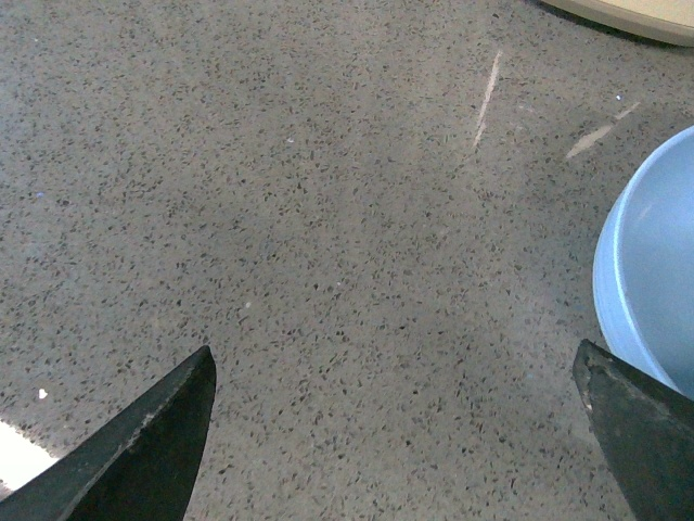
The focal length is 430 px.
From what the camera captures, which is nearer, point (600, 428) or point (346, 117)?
point (600, 428)

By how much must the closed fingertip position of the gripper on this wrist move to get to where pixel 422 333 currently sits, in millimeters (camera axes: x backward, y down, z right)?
(-97, 9, 26)

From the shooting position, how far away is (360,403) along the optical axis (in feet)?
0.623

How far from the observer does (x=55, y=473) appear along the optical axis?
0.062 meters

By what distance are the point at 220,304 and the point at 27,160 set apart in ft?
0.450

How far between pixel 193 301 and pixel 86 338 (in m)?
0.052

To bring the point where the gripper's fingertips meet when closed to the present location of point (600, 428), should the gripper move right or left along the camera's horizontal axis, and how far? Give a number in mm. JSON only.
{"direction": "right", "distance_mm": 43}

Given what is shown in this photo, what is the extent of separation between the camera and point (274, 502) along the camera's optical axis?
0.178 m

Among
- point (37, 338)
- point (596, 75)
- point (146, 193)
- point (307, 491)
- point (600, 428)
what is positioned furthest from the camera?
point (596, 75)

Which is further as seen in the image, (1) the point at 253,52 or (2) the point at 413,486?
(1) the point at 253,52

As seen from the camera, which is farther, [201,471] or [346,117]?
[346,117]

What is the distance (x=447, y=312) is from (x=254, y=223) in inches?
4.09

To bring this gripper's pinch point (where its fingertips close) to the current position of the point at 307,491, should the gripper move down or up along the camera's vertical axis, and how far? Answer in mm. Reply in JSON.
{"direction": "down", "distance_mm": 72}

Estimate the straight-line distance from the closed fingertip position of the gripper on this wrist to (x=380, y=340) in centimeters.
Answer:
9.8

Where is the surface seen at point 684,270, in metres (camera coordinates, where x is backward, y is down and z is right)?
(-0.205, 0.002, 0.162)

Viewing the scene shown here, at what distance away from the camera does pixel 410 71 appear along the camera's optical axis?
247 mm

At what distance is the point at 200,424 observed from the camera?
3.51 inches

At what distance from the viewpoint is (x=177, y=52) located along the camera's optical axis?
10.02 inches

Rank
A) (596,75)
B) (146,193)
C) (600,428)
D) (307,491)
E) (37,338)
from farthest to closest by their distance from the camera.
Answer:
(596,75), (146,193), (37,338), (307,491), (600,428)

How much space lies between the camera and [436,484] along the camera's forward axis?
0.179m

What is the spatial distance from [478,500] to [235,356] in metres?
0.120

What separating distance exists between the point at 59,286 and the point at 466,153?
216 mm

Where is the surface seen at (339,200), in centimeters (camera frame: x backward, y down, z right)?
(-22.1, -3.4, -0.3)

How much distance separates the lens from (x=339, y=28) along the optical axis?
0.259 meters

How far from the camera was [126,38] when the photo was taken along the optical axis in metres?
0.258

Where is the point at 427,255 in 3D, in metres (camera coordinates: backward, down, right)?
(-0.211, -0.006, 0.039)

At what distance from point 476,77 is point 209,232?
171 millimetres
